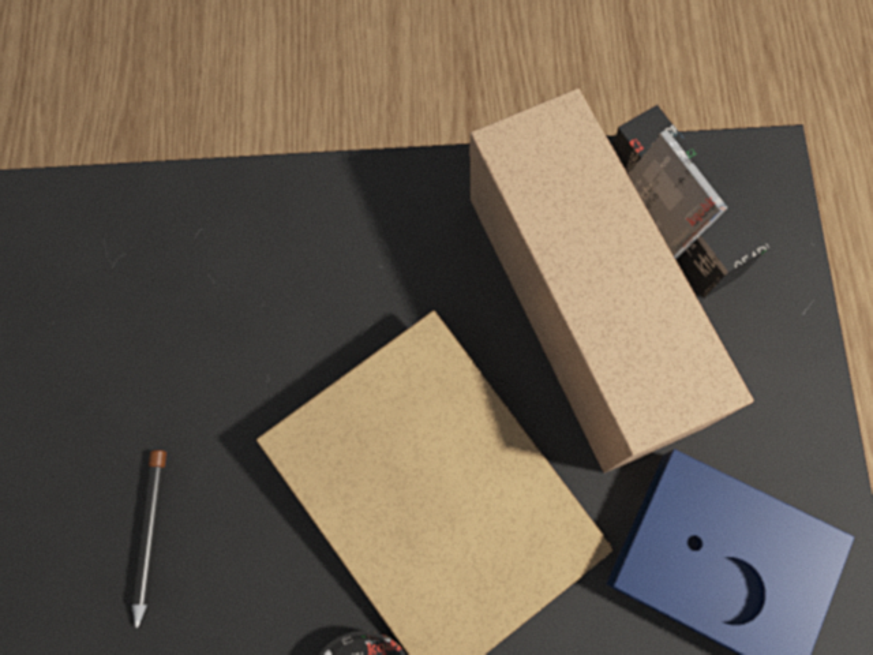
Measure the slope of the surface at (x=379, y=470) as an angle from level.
9 deg

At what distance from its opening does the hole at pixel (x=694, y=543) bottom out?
0.5 inches

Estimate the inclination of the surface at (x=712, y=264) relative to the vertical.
1 deg

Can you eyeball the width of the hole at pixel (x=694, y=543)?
0.4 inches

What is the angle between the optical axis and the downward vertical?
16 deg

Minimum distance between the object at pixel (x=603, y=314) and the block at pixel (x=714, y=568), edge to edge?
0.2 inches

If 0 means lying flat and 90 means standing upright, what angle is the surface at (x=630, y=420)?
0 deg

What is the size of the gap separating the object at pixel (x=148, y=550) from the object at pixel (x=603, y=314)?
10.1 inches

